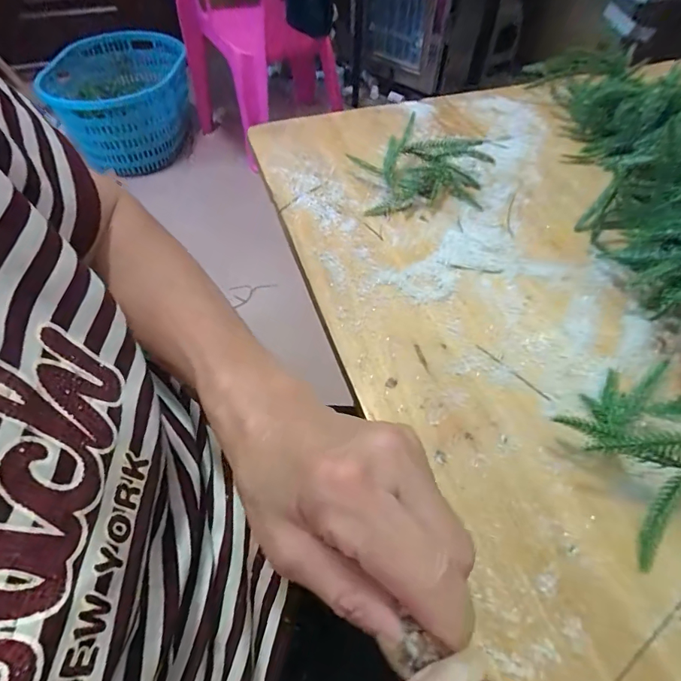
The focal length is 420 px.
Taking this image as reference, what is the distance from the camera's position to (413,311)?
34.9 centimetres

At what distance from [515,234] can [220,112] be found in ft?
6.708

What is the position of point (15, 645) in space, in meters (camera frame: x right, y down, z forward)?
(-0.118, 0.111, 0.152)

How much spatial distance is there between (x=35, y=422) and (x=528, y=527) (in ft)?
0.861

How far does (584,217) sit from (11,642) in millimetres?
503

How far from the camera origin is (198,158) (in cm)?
185.1

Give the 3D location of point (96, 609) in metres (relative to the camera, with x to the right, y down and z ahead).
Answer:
(-0.103, 0.114, 0.177)

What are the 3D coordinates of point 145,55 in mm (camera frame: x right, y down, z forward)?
(-845, -1233, 1811)

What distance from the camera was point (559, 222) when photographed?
41.6cm

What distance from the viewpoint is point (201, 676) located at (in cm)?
24.4

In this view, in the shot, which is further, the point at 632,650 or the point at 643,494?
the point at 643,494

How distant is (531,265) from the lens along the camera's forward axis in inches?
15.05

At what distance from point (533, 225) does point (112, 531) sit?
1.384ft

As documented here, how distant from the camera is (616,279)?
0.371 m

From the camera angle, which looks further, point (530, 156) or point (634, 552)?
point (530, 156)

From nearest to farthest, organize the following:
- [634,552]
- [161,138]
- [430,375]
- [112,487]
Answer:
[112,487] < [634,552] < [430,375] < [161,138]

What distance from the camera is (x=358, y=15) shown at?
2.166m

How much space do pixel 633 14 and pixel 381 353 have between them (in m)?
2.387

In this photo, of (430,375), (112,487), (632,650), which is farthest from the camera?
(430,375)

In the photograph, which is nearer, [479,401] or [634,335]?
[479,401]

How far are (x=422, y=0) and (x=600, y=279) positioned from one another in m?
1.902

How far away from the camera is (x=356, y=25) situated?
7.120ft

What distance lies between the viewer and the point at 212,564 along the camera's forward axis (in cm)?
26.5
